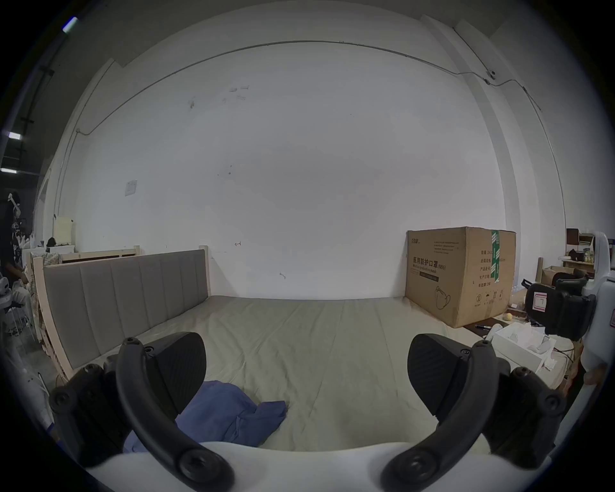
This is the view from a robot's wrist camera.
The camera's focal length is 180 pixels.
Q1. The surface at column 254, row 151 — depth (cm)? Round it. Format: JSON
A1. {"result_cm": 124}

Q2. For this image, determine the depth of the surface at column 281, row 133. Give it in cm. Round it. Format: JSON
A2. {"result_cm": 123}

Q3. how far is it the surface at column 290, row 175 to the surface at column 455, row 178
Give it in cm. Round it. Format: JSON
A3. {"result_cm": 143}

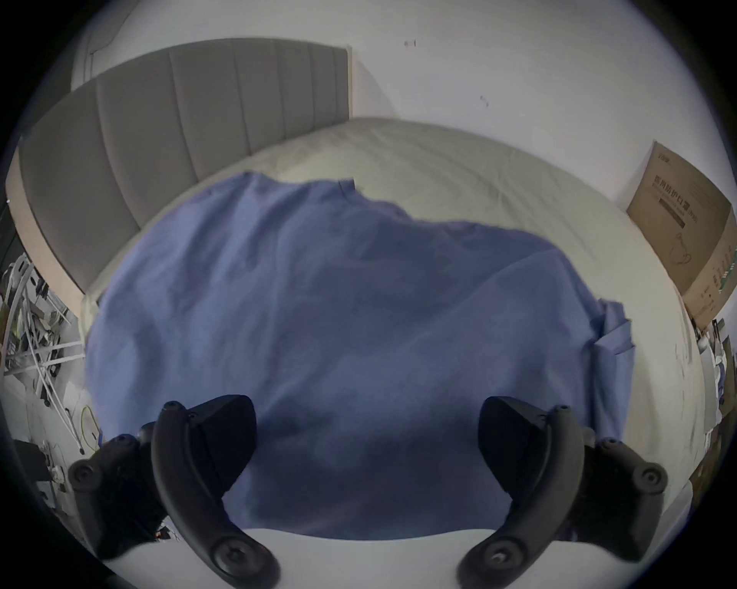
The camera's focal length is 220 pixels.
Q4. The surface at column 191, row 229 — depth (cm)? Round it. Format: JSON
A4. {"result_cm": 15}

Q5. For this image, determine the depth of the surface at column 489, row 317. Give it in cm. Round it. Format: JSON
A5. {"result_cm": 13}

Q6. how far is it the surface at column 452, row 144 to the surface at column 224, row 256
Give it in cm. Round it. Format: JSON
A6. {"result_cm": 57}

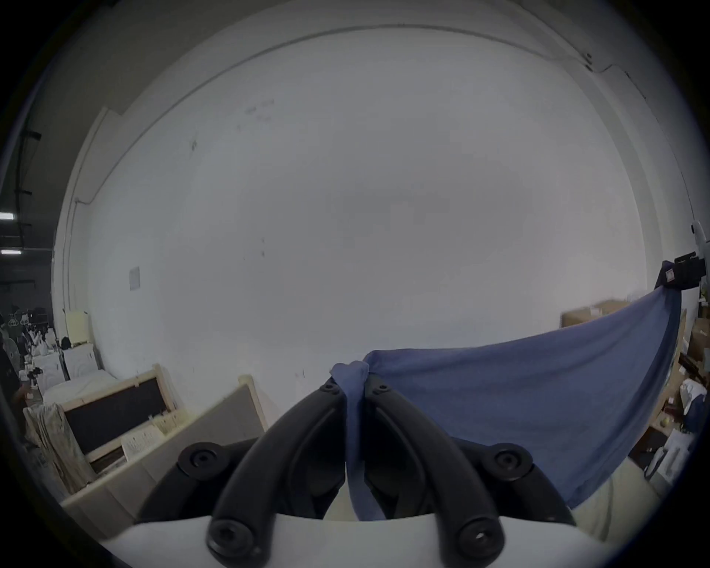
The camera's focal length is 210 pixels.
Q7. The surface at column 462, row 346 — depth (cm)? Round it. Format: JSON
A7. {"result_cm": 74}

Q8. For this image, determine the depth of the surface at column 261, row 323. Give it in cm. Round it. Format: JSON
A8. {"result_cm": 85}

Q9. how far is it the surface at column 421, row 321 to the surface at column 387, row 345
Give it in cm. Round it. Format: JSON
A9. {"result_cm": 16}

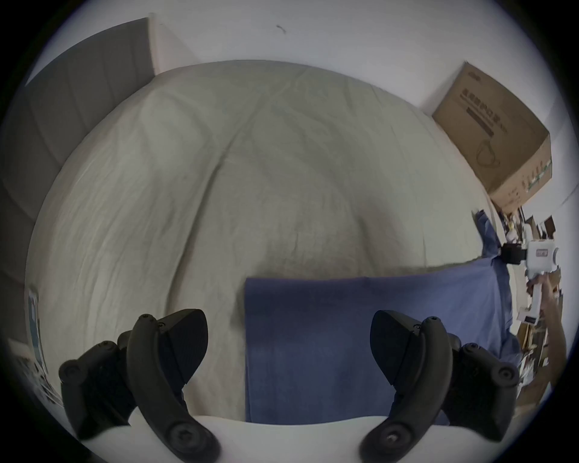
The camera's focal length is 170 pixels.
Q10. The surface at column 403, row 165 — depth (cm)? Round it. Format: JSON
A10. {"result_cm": 24}

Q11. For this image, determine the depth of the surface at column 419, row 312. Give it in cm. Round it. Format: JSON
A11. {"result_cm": 14}

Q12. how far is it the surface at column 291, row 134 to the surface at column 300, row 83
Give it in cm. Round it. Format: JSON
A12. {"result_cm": 28}

